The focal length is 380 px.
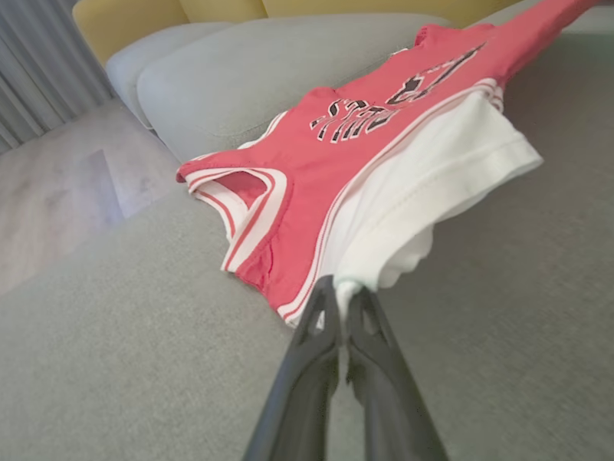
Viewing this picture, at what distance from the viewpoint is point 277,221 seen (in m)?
0.248

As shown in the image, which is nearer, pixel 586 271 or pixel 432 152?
pixel 432 152

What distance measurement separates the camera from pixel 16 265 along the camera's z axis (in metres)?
1.343

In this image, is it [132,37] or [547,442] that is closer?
[547,442]

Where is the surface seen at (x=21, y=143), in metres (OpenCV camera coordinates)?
(-2.189, -0.664, 3.057)

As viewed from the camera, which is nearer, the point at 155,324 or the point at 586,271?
the point at 586,271

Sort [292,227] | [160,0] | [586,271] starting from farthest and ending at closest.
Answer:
[160,0], [292,227], [586,271]

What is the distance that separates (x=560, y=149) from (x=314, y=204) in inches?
6.64

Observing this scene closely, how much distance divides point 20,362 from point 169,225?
0.146 m

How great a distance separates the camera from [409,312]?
0.186 meters

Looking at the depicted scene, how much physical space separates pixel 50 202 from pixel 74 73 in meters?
1.841

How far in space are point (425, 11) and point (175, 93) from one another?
0.607 m

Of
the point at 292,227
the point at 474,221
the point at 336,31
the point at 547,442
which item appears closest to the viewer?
the point at 547,442

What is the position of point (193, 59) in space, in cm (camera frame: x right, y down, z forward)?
(-31.6, -48.1, 111.2)

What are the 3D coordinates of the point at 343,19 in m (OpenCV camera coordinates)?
(0.088, -0.505, 0.920)

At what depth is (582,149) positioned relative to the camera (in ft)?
0.759

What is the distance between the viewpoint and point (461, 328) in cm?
17.1

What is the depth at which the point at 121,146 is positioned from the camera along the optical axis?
2038 mm

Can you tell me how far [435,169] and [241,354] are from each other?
140mm

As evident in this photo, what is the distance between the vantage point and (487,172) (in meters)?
0.123

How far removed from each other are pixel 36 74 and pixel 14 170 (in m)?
0.958

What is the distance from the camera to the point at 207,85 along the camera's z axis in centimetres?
82.7

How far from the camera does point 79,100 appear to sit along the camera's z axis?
3.135 metres
